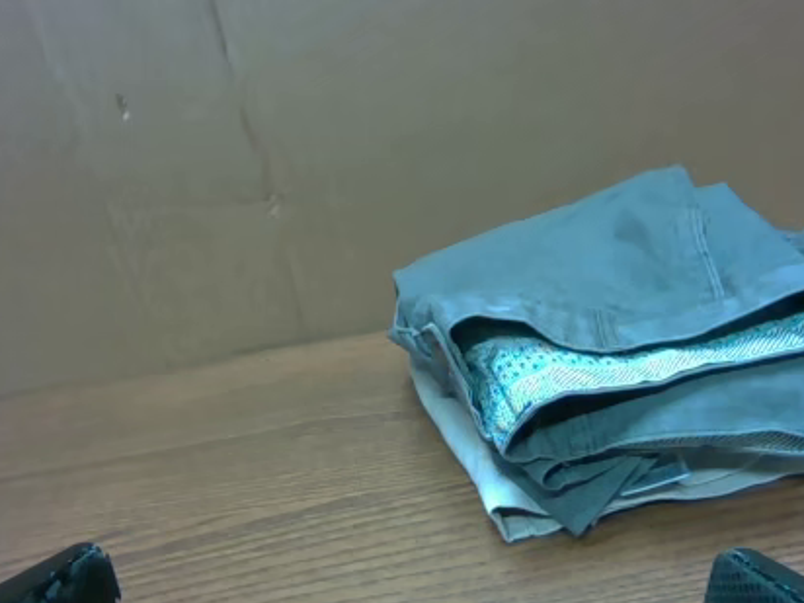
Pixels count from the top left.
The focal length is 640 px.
Question: Left or right of the gripper: the cloth @ <713, 475>? Reply in plain English.
Answer: Relative to the gripper, the cloth @ <713, 475> is on the right.

Question: Along the gripper's forward direction, how far do the fingertips have left to the cloth @ <713, 475>? Reply in plain English.
Answer: Along where the gripper points, the separation between its tips and the cloth @ <713, 475> is 20.5 cm.

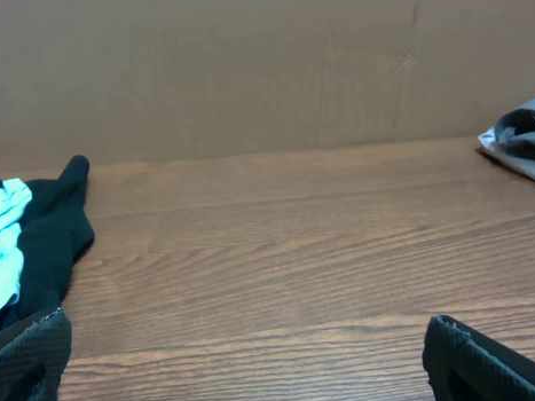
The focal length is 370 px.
Question: Left or right of the gripper: the black cloth @ <56, 236>? Reply in plain English.
Answer: Relative to the gripper, the black cloth @ <56, 236> is on the left.

Question: Along the gripper's forward direction, how far do the fingertips have left to the black cloth @ <56, 236>? Reply in plain English.
Answer: Along where the gripper points, the separation between its tips and the black cloth @ <56, 236> is 24.4 cm.

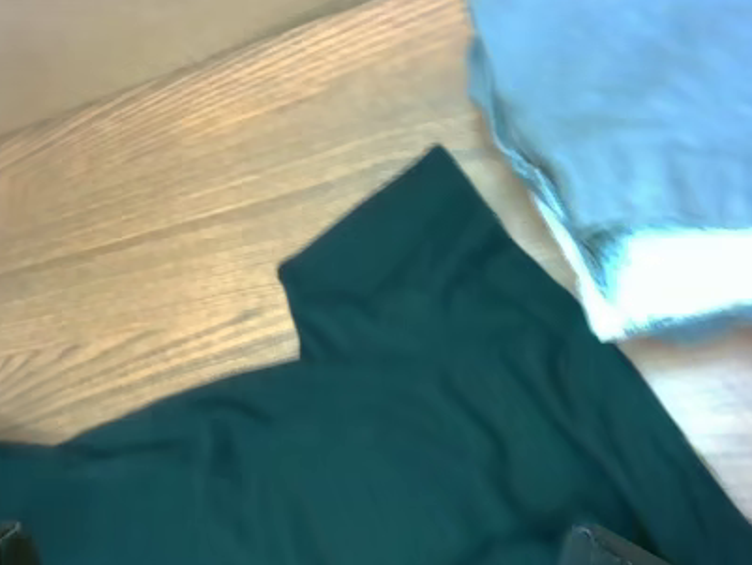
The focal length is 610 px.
Question: Left or right of the gripper: the grey garment @ <691, 113>? Reply in plain English.
Answer: Relative to the gripper, the grey garment @ <691, 113> is on the right.

Question: Along the gripper's forward direction, how far do the fingertips have left to the grey garment @ <691, 113>? Reply in plain English.
Answer: Along where the gripper points, the separation between its tips and the grey garment @ <691, 113> is 23.9 cm.

